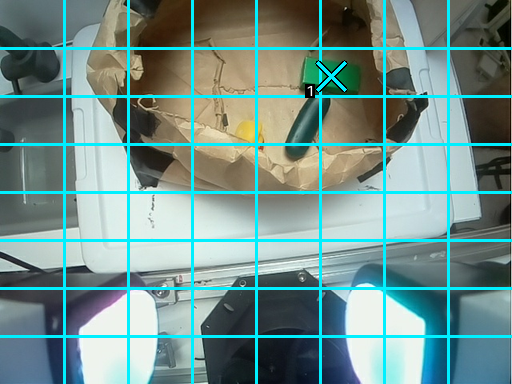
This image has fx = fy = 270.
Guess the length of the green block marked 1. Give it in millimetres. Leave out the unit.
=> 65
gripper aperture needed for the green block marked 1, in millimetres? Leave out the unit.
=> 34
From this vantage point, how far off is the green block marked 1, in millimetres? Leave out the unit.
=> 280
